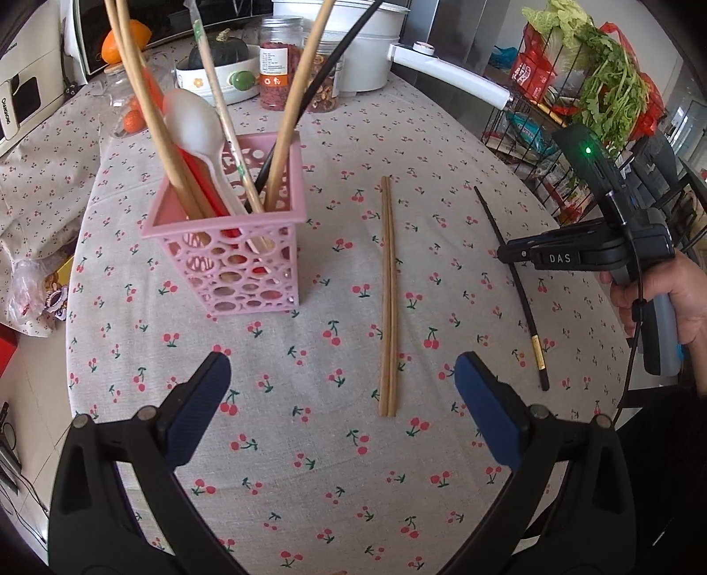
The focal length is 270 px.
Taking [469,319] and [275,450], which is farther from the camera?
[469,319]

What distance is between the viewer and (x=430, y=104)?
1.373 ft

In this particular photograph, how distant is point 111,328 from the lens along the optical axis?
0.161 meters

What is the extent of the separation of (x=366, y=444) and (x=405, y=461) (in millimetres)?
30

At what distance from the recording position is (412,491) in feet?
0.442

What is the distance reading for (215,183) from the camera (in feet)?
0.454

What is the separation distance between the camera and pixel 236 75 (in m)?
0.262

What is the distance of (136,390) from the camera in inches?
5.63

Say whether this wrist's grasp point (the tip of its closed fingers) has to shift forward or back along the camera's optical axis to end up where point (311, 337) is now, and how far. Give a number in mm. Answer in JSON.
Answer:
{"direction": "forward", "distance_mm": 55}

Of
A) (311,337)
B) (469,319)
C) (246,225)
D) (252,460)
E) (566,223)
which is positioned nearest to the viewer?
(246,225)

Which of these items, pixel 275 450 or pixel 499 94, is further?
pixel 499 94

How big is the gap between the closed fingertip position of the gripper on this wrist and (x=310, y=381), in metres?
0.055

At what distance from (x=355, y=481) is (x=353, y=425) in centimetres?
4.0

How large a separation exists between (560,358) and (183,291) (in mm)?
340

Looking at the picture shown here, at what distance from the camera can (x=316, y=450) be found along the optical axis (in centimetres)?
14.6

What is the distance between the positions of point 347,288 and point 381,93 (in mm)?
400

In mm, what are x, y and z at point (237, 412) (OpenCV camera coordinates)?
(-68, 86, 152)

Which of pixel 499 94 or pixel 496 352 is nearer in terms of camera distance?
pixel 496 352

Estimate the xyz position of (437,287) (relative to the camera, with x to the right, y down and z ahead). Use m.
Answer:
(0.081, 0.007, 0.219)

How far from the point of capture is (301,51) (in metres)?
0.270

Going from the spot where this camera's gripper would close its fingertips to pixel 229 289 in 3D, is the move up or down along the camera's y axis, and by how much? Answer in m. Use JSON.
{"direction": "up", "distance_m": 0.028}

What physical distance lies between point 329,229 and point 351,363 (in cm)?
11.7

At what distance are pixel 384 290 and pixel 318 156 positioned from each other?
0.179 metres

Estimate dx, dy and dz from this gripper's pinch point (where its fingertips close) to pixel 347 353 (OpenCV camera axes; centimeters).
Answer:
(0.4, 1.7, 5.2)

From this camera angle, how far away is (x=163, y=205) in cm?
10.9

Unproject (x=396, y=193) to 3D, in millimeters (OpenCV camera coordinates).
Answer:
(58, -89, 272)

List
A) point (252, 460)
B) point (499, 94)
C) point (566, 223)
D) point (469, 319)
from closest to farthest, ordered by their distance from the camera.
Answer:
point (252, 460)
point (469, 319)
point (499, 94)
point (566, 223)
